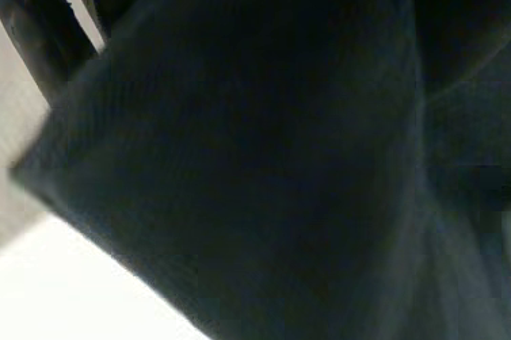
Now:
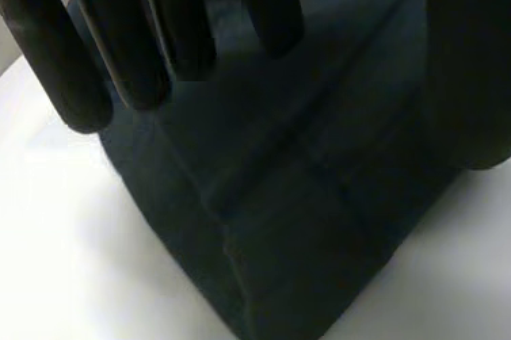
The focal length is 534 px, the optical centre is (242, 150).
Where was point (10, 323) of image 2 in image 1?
[134, 328]
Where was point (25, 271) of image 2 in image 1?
[147, 298]
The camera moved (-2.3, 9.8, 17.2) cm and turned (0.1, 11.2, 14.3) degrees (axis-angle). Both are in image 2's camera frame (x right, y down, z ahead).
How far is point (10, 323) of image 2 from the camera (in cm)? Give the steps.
Match in image 1: (134, 328)
Lens distortion: small
Without the rotation = (134, 328) rotated by (-0.1, -11.2, -14.3) degrees = (72, 374)
Disparity in x = 72 - 10 = 62 px
Pixels from centre = 72 - 242 = -170 px
Depth = (focal length * move right - pixels from centre * move ahead) / disparity = (534 * (-2.3) - (-170) * 17.2) / 62 = (-1228.2 - (-2924)) / 62 = 1695.8 / 62 = 27.4 cm
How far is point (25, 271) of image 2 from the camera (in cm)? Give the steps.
Match in image 1: (147, 298)
Lens distortion: small
Without the rotation = (147, 298) rotated by (-0.1, -11.2, -14.3) degrees = (78, 339)
Disparity in y = 339 - 271 = 68 px
Pixels from centre = 339 - 150 = 189 px
Depth = (focal length * move down - pixels from centre * move ahead) / disparity = (534 * 9.8 - 189 * 17.2) / 68 = (5233.2 - 3250.8) / 68 = 1982.4 / 68 = 29.2 cm
